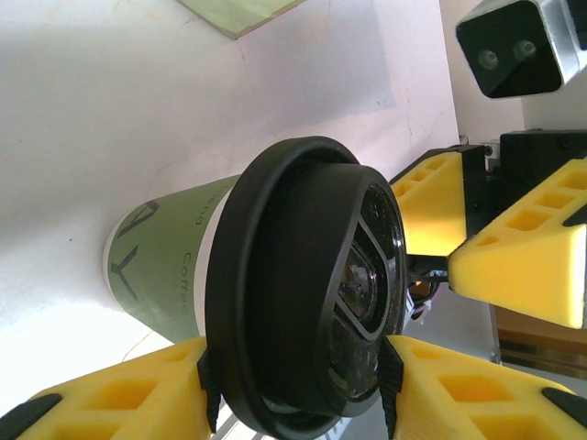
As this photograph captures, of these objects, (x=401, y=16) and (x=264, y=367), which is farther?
(x=401, y=16)

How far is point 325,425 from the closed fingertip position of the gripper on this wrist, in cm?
2.2

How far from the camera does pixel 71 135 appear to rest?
16.2 cm

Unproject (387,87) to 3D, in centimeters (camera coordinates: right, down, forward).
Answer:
(10.5, -14.8, 40.2)

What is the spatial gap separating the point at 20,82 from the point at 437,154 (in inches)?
7.83

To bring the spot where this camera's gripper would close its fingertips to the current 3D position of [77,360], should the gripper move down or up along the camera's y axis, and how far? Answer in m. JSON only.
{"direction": "down", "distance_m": 0.030}

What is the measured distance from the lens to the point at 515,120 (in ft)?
1.947

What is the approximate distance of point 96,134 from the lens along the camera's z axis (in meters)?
0.170

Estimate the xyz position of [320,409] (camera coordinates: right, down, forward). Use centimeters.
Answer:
(0.6, 4.4, 8.4)

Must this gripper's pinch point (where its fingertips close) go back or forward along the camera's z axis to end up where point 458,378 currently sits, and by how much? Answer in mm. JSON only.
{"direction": "back", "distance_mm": 24}

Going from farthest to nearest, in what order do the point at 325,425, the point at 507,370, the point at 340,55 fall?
1. the point at 340,55
2. the point at 325,425
3. the point at 507,370

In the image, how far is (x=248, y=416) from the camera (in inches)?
3.18

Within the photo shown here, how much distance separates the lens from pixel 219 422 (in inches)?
8.86

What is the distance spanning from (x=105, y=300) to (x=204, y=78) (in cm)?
13.6

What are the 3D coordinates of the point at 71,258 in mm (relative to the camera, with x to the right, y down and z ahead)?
(-100, 17, 161)

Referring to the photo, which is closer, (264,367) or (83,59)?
(264,367)

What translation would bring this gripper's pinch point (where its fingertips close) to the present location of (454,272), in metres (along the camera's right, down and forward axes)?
(0.054, -0.016, 0.030)

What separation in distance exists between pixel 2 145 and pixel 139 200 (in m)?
0.060

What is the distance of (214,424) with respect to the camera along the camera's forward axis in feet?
0.289

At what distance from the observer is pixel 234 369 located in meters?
0.077

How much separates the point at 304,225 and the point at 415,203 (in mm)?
107

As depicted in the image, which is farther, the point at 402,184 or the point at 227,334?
the point at 402,184

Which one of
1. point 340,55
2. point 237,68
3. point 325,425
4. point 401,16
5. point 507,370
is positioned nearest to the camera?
point 507,370

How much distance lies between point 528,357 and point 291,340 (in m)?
1.561

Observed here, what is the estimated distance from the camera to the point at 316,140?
10.3 centimetres

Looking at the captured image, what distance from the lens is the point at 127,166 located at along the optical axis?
0.595 ft

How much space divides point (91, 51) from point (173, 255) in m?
0.115
